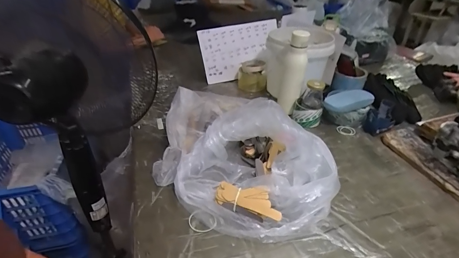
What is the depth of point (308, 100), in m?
0.700
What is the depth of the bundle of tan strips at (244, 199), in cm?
49.2
